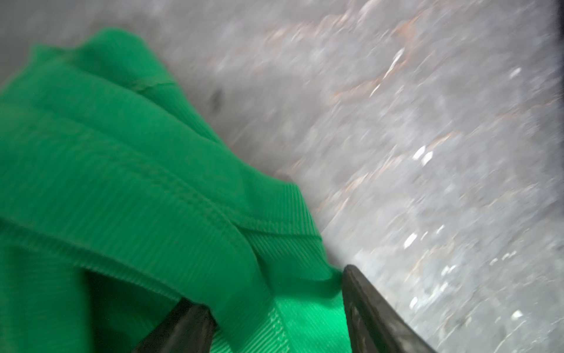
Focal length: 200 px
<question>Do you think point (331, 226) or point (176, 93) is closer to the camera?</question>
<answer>point (176, 93)</answer>
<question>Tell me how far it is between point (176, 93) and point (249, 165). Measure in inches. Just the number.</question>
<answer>1.7</answer>
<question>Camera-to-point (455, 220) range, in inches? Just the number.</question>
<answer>5.3</answer>
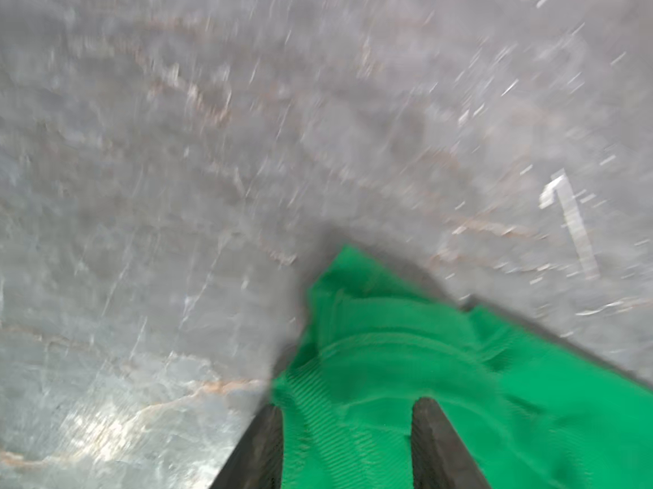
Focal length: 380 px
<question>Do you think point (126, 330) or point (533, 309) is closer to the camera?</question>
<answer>point (126, 330)</answer>
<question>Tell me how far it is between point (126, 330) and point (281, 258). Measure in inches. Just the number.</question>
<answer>3.0</answer>
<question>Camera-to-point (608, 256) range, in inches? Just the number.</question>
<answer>9.5</answer>
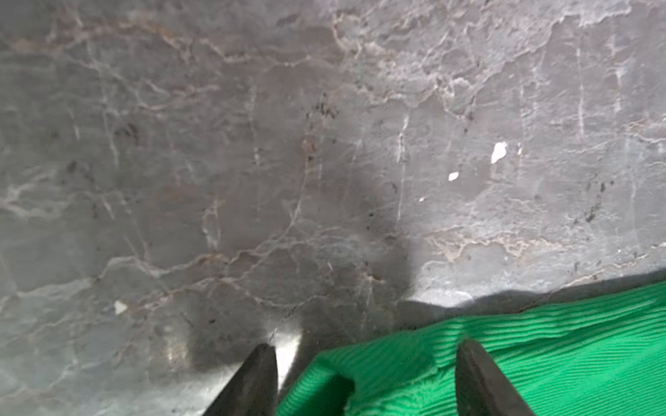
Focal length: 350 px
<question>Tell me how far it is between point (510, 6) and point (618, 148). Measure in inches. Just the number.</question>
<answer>2.4</answer>
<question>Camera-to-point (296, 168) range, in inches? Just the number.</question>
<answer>3.7</answer>
